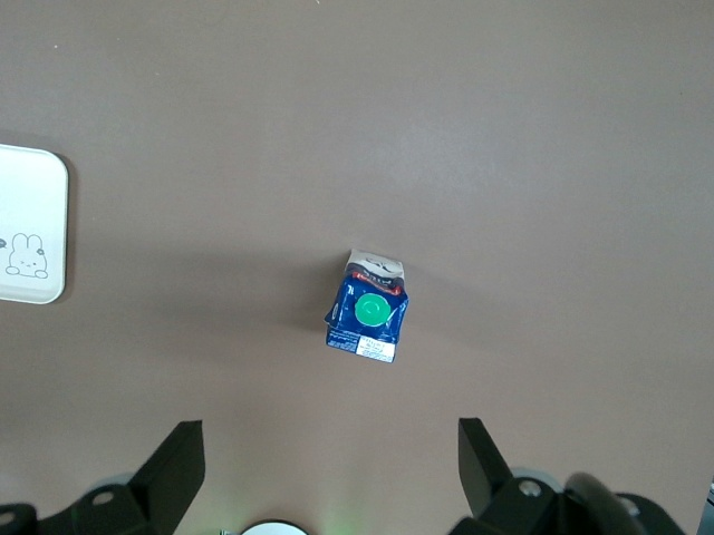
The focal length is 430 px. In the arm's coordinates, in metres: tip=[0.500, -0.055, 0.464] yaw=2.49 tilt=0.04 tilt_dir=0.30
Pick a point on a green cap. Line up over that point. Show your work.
Green cap: at (373, 311)
Spot straight below the gripper: (352, 287)
Offset right in the picture ≈ 0.021 m
Offset up in the picture ≈ -0.021 m
Picture right, in the arm's axes = (cos(yaw), sin(yaw)) = (cos(2.49), sin(2.49)) = (-0.795, 0.606)
Picture up, in the arm's axes = (-sin(yaw), cos(yaw)) = (-0.606, -0.795)
Move = offset right × picture right + offset up × picture up = 0.021 × (-0.795, 0.606) + (-0.021) × (-0.606, -0.795) = (-0.004, 0.029) m
New position = tip + move = (0.500, -0.055) + (-0.004, 0.029) = (0.496, -0.026) m
Length of the move = √((-0.004)² + 0.029²) = 0.029 m
Already lined up (within 0.02 m)? 0.029 ≥ 0.02, so no
